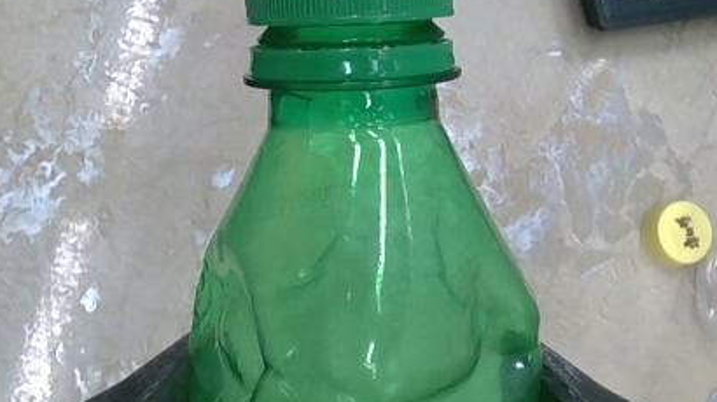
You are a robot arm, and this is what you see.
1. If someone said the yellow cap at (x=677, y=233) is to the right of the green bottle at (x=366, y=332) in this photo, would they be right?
yes
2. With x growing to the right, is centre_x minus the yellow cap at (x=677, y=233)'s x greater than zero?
no
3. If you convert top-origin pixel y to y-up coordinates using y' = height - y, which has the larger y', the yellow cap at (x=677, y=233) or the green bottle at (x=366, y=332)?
the yellow cap
